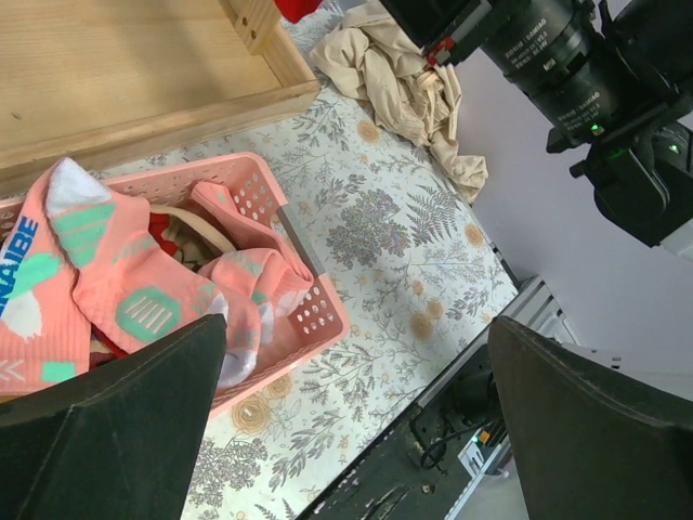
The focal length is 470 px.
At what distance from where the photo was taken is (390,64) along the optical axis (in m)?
0.709

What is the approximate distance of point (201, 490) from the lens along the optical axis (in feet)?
1.354

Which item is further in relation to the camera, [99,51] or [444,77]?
[444,77]

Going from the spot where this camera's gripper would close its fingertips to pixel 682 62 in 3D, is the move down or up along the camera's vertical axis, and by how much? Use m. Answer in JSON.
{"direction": "up", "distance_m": 0.134}

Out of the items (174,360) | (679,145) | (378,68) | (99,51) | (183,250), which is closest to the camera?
(174,360)

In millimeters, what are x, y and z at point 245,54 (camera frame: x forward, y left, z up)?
(627, 135, 274)

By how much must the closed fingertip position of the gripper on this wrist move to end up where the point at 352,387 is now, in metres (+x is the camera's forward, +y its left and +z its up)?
(0.385, -0.003, -0.126)

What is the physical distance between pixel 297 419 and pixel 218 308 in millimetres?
164

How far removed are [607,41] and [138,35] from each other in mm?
498

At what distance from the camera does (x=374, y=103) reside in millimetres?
703

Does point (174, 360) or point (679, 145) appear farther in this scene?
point (679, 145)

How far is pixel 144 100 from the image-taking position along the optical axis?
0.520 m

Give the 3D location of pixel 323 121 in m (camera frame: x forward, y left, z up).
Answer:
(0.667, 0.033, 0.197)

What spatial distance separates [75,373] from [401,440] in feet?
1.142

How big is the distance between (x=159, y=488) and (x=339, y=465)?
42.3 centimetres

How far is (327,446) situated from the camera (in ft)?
1.610

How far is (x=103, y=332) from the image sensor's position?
0.372 meters

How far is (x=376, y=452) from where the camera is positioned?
0.516 meters

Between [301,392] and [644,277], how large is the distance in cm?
57.0

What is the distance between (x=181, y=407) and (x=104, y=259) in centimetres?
31.6

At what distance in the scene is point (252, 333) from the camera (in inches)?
15.81

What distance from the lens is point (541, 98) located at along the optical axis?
0.304 m

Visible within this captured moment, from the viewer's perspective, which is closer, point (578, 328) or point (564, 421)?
point (564, 421)

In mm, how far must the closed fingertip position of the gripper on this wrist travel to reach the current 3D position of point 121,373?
73

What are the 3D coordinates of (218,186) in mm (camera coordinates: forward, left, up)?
(482, 131, 75)

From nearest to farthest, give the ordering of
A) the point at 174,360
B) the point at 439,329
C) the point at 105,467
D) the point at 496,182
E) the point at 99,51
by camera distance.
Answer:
the point at 105,467, the point at 174,360, the point at 99,51, the point at 439,329, the point at 496,182

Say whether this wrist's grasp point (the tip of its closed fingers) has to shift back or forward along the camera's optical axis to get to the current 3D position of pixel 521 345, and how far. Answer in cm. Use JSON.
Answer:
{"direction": "back", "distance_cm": 3.1}
